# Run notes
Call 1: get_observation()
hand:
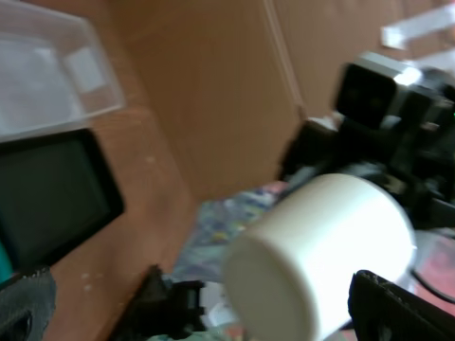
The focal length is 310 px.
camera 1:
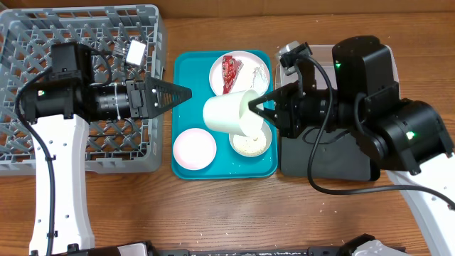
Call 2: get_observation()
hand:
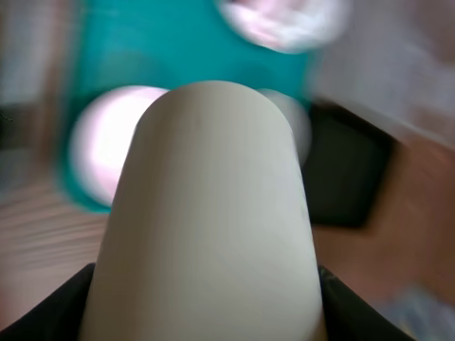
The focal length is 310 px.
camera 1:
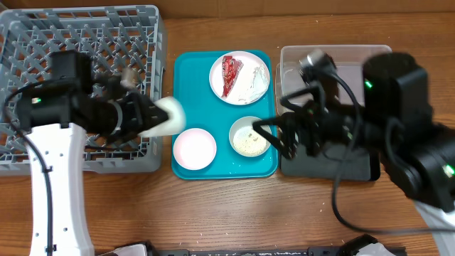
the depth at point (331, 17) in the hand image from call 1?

86.0 cm

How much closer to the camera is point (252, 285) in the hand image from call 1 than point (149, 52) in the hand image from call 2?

15.6 cm

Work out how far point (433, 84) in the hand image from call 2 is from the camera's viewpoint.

64.4 cm

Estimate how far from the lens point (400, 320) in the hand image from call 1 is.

7.5 cm

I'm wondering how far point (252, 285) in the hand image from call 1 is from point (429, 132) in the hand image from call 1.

21.0 cm

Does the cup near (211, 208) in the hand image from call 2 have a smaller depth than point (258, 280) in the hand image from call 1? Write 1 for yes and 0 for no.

1

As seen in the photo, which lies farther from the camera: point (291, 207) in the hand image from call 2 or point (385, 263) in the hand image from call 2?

point (385, 263) in the hand image from call 2

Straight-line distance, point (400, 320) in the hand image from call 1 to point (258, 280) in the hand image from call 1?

8.4 cm

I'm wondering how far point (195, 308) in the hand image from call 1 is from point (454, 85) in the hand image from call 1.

45.6 cm

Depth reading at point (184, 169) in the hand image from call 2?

7.6 cm

